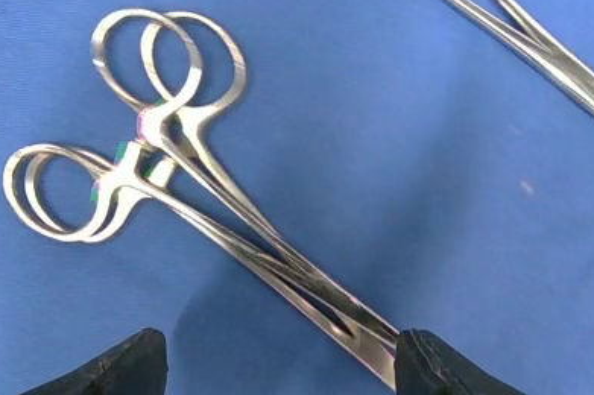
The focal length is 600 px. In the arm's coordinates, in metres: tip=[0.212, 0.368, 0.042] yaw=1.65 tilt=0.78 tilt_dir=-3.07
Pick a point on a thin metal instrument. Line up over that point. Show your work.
Thin metal instrument: at (529, 40)
Going straight down, the gripper lands at: (277, 322)
Error right in the image ≈ 0.064 m
Error up in the image ≈ 0.075 m
Image right, in the arm's axes = (cos(yaw), sin(yaw)) = (cos(1.65), sin(1.65)) = (-0.079, 0.997)
Image up, in the arm's axes = (-sin(yaw), cos(yaw)) = (-0.997, -0.079)
Move = error right × image right + error up × image up = 0.064 × (-0.079, 0.997) + 0.075 × (-0.997, -0.079) = (-0.080, 0.058) m
New position = tip + move = (0.212, 0.368) + (-0.080, 0.058) = (0.132, 0.426) m
Length of the move = √((-0.080)² + 0.058²) = 0.099 m
Lined up to begin with (within 0.02 m)? 0.099 ≥ 0.02, so no
